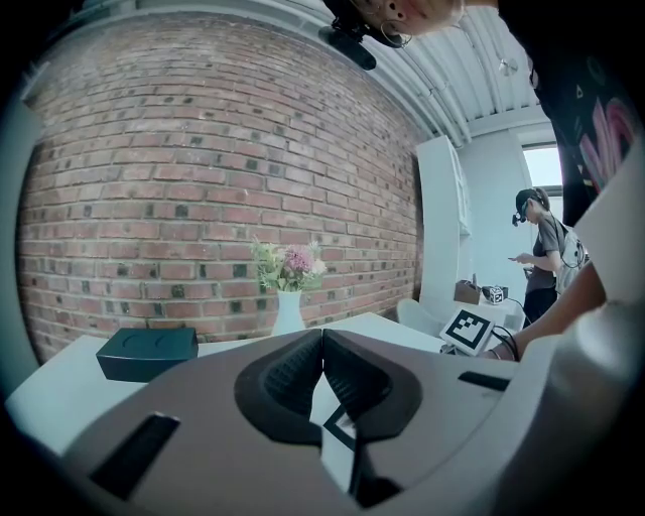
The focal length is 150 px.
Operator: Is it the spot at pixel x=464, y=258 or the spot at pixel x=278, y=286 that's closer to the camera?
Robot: the spot at pixel x=278, y=286
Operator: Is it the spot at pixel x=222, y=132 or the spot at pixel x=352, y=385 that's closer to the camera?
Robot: the spot at pixel x=352, y=385
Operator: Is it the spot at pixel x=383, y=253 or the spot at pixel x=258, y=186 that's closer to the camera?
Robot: the spot at pixel x=258, y=186
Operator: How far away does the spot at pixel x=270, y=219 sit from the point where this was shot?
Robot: about 19.9 in
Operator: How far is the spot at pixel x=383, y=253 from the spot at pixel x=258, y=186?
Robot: about 28.3 in
